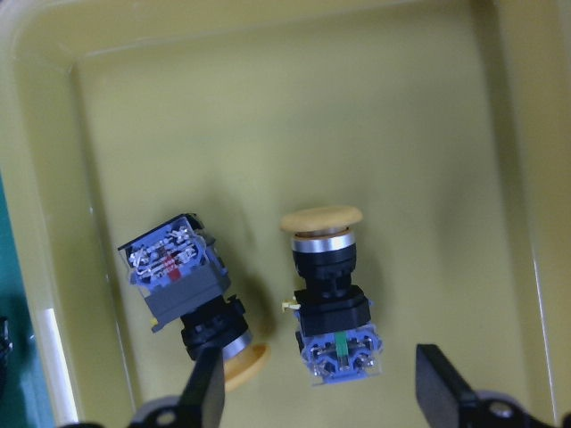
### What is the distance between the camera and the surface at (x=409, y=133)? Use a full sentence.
The z-distance from the camera to the surface at (x=409, y=133) is 8.2 inches.

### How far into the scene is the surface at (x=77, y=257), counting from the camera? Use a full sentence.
The surface at (x=77, y=257) has a depth from the camera of 7.4 inches.

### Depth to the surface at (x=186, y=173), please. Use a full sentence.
Measured from the camera, the surface at (x=186, y=173) is 8.1 inches away.

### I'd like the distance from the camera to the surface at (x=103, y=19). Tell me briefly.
The surface at (x=103, y=19) is at a depth of 7.1 inches.

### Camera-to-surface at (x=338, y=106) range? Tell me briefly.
The camera depth at the surface at (x=338, y=106) is 8.1 inches.

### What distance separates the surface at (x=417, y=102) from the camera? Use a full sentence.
The photo places the surface at (x=417, y=102) at a depth of 8.2 inches.

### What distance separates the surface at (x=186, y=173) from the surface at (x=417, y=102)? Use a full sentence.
From the surface at (x=186, y=173) to the surface at (x=417, y=102) it is 4.7 inches.

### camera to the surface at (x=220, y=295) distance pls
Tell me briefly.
The camera depth at the surface at (x=220, y=295) is 7.5 inches.

